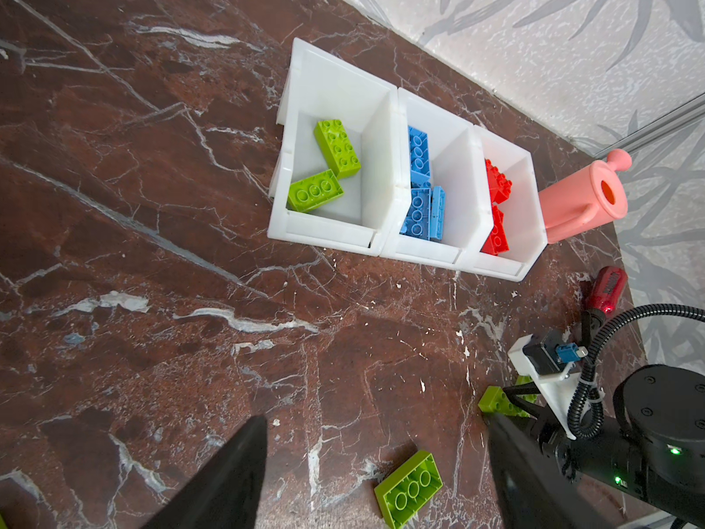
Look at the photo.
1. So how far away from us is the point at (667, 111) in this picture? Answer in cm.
63.3 centimetres.
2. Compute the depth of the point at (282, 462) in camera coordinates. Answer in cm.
26.7 centimetres.
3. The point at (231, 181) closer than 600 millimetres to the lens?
Yep.
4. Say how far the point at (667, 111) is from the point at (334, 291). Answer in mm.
898 millimetres.
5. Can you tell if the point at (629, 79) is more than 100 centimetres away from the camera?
Nope.
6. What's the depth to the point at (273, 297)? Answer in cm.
30.2 centimetres.
